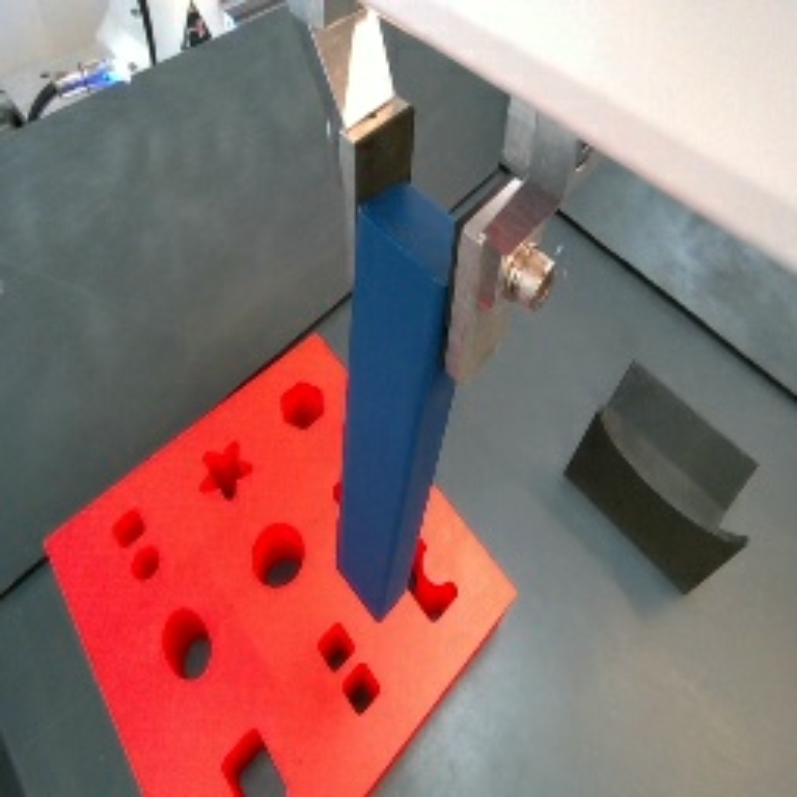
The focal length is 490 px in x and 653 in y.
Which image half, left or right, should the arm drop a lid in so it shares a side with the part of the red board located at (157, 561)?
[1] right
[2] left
[2]
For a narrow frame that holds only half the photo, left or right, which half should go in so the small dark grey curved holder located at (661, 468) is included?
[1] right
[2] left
[1]
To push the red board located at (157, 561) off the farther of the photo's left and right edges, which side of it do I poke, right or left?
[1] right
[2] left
[2]
